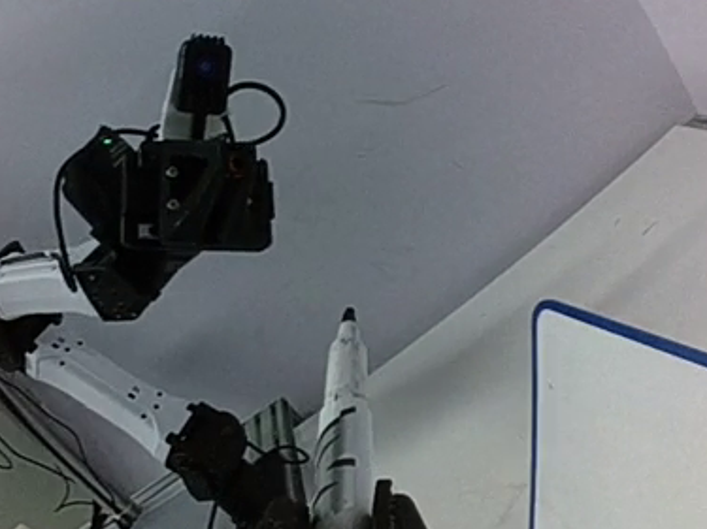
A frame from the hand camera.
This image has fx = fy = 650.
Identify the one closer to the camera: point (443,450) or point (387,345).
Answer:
point (443,450)
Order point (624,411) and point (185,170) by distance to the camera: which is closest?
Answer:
point (624,411)
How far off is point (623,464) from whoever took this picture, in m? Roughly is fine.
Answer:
0.33
